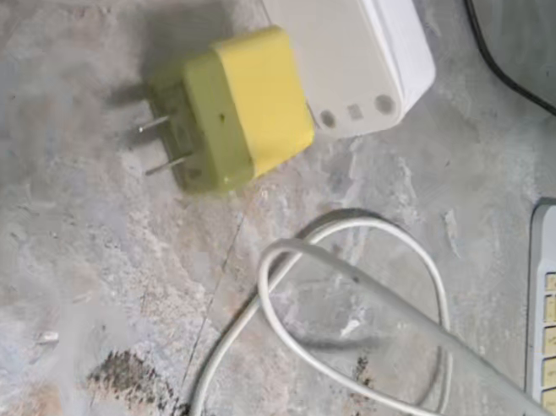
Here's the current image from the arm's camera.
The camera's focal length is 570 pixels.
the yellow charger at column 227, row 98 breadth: 50 mm
